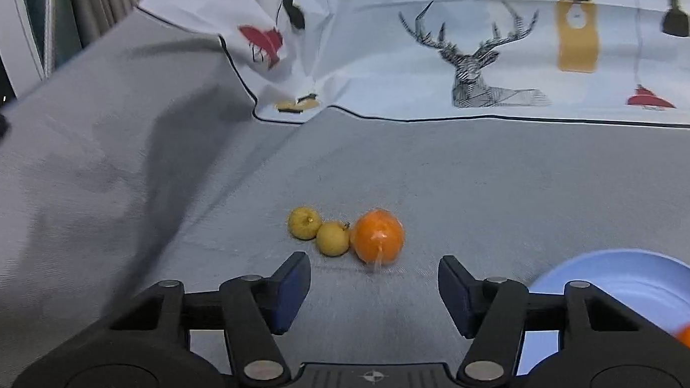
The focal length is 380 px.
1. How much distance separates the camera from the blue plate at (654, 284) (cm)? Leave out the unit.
20.3
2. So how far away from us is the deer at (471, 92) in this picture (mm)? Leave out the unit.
461
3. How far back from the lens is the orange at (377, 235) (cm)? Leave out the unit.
25.8
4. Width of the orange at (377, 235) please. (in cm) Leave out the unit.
3.8
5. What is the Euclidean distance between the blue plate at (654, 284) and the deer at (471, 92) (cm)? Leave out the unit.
32.6
